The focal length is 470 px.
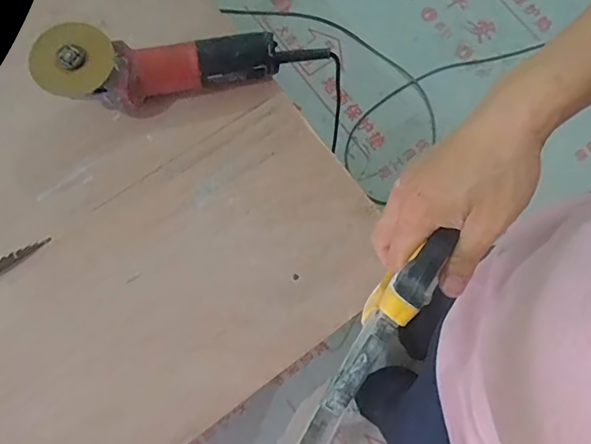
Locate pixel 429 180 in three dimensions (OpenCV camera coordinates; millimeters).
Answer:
(88, -28, 308)

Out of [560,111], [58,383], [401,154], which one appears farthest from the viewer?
[401,154]

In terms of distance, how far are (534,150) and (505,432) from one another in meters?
0.185

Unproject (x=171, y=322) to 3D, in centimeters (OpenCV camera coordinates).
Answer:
(-14.9, 12.0, 56.0)

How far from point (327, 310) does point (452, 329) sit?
15.4 centimetres

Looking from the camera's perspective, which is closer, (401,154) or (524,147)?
(524,147)

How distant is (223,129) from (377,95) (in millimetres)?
925

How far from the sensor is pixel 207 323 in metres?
0.558

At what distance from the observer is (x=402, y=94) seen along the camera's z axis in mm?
1416

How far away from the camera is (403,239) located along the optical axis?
12.32 inches

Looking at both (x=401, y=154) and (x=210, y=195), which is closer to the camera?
(x=210, y=195)

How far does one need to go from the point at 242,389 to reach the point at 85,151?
0.356 m

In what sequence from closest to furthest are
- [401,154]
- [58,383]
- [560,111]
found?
1. [560,111]
2. [58,383]
3. [401,154]

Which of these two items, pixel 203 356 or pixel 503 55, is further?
pixel 503 55

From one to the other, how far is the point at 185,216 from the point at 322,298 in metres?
0.196

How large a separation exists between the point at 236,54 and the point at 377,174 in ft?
2.887

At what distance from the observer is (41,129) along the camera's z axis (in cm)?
60.4

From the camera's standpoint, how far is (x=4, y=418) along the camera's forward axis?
1.721 feet

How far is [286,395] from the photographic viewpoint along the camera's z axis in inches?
49.57

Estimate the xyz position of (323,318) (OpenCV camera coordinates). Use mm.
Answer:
(33, 114, 552)

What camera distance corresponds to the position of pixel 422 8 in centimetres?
146.2

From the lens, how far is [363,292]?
0.553 m

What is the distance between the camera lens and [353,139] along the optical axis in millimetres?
1386
